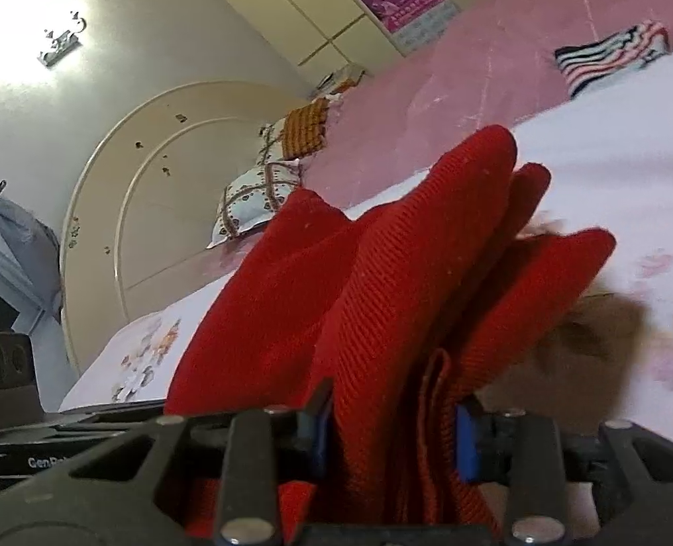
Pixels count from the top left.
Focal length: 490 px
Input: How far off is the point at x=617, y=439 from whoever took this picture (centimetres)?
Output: 7.6
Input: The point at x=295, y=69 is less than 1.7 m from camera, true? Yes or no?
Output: No
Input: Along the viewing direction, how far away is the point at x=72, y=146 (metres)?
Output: 1.670
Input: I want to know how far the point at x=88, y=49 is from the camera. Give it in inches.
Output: 71.1
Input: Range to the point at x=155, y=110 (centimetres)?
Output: 192.7
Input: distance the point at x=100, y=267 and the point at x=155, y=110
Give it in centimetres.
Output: 74.2
